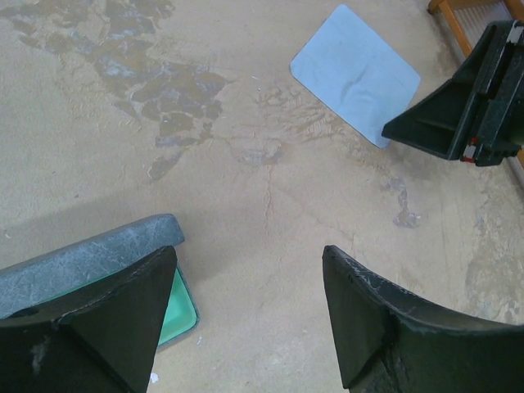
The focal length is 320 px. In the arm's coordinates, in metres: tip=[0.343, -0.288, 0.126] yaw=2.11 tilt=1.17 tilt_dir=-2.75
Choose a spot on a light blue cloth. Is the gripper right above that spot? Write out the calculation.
Light blue cloth: at (346, 65)
Where the gripper would land: (206, 271)
Gap right in the picture ~ 0.142 m
Gap up in the picture ~ 0.229 m
Picture right, in the arm's axes = (cos(yaw), sin(yaw)) = (cos(2.11), sin(2.11)) = (-0.513, 0.858)
Picture up, in the arm's axes = (-sin(yaw), cos(yaw)) = (-0.858, -0.513)
Move = gap right * picture right + gap up * picture up = 0.142 * (-0.513, 0.858) + 0.229 * (-0.858, -0.513) = (-0.269, 0.004) m
New position = tip + move = (0.343, -0.288) + (-0.269, 0.004) = (0.074, -0.284) m
Distance to move = sqrt((-0.269)**2 + 0.004**2) = 0.269 m
Lined up (within 0.02 m)? 0.269 >= 0.02, so no
